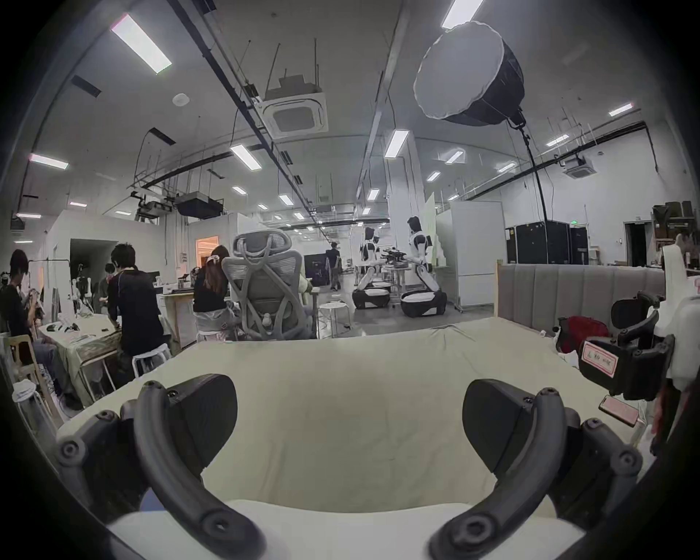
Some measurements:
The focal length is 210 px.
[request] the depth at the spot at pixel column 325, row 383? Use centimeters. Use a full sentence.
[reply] From where the picture was taken, the spot at pixel column 325, row 383 is about 67.6 cm away.
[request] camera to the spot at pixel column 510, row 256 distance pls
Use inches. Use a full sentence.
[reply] From the viewpoint of this photo, the spot at pixel column 510, row 256 is 148.5 in away.
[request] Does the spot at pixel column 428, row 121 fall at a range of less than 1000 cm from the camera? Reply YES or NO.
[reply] YES
